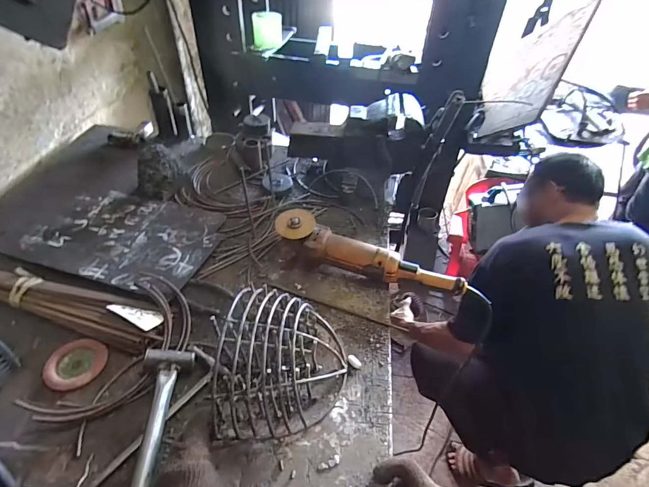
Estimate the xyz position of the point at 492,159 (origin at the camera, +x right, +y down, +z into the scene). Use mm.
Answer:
(817, -407, 1762)

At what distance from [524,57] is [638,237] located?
3.093 feet

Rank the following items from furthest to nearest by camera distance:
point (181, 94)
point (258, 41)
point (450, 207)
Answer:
1. point (450, 207)
2. point (181, 94)
3. point (258, 41)

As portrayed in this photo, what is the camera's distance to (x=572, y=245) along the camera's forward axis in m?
0.849

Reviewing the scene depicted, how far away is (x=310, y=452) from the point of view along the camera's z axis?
49.8 centimetres

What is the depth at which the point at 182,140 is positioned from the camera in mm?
1087

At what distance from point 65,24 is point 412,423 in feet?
4.780

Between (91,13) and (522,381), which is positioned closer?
(522,381)

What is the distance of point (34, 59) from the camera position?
0.950m

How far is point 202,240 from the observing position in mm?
782

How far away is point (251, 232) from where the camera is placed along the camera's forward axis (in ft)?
2.681

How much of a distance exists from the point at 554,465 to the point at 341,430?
0.681 meters

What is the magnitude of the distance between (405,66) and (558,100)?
0.695 meters

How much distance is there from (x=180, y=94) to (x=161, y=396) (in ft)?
5.159

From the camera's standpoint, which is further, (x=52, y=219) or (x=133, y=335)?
(x=52, y=219)

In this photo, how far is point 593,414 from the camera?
0.841 m

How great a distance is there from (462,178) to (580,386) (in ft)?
4.745

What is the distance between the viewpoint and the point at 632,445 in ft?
2.741

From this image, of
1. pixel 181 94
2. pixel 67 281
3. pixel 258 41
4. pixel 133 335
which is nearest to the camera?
pixel 133 335

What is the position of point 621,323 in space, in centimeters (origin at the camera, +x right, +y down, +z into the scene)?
(68.2, 18.2, 82.5)

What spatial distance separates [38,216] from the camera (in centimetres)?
80.1

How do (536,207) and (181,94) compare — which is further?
(181,94)

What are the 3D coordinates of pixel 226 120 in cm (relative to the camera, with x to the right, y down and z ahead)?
(-44.1, -55.2, 165.2)
